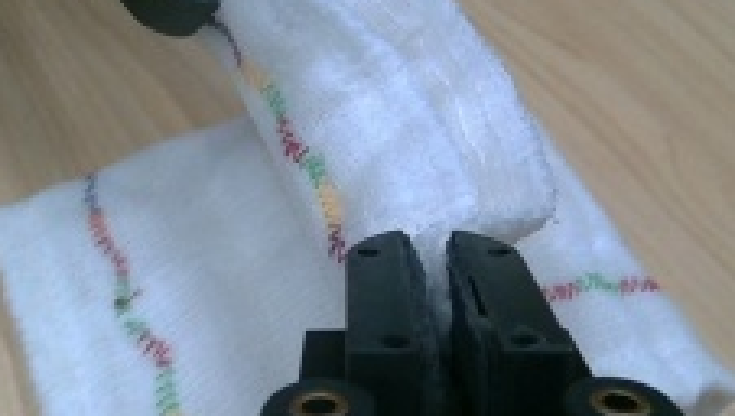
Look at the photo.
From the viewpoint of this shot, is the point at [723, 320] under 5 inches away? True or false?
false

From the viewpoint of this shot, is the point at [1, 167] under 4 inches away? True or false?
false

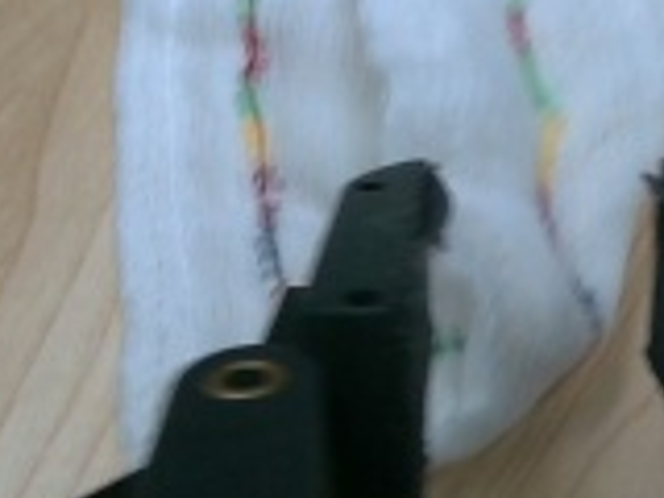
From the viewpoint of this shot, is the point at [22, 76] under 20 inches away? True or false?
true

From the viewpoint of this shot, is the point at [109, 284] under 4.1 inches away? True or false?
false

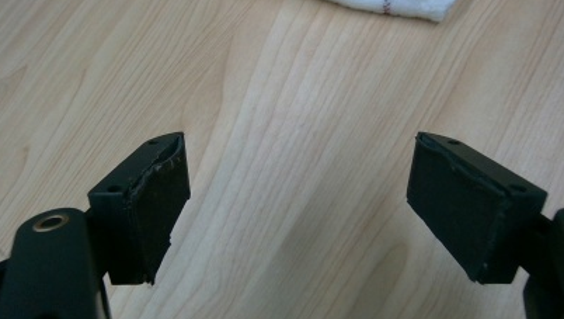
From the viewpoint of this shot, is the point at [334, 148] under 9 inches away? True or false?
true

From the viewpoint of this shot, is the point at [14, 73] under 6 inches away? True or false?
false

